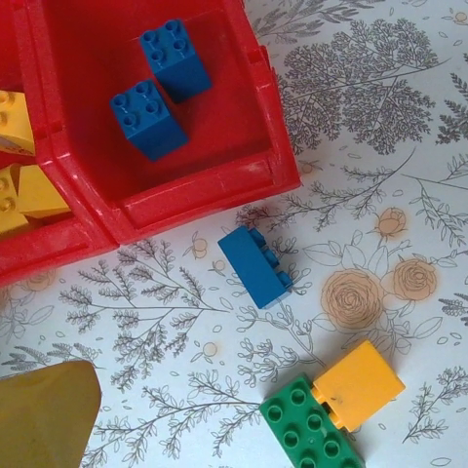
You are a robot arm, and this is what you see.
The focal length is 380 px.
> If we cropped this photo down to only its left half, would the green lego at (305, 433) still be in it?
no
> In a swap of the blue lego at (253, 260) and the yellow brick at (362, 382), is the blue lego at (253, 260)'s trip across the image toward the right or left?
right
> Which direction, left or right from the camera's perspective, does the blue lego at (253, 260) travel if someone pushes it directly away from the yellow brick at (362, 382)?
left
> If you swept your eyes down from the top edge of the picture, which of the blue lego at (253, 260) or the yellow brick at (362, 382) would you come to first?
the blue lego
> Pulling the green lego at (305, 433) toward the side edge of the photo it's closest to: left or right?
right
